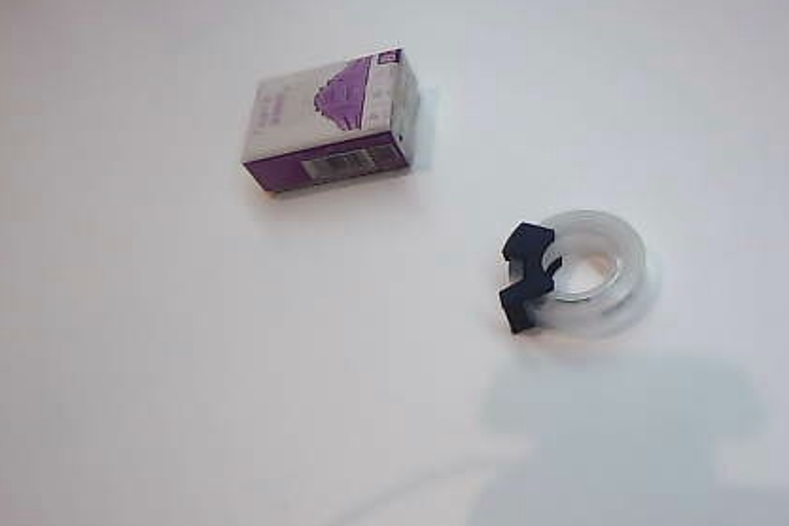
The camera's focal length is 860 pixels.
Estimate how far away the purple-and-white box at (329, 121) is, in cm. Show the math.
True size ~ 8.1 cm
Edges: (246, 139), (416, 104)
Size in the image = sqrt((416 - 246)**2 + (139 - 104)**2) = 174 px
Distance = focal length * true size / size in the image = 860 * 8.1 / 174 = 40.0 cm
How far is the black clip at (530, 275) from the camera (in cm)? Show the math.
True size ~ 3.9 cm
Edges: (526, 327), (535, 225)
Size in the image = sqrt((535 - 526)**2 + (327 - 225)**2) = 102 px
Distance = focal length * true size / size in the image = 860 * 3.9 / 102 = 32.9 cm
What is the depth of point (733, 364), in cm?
28.2
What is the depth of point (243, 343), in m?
0.367
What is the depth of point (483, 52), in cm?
41.9
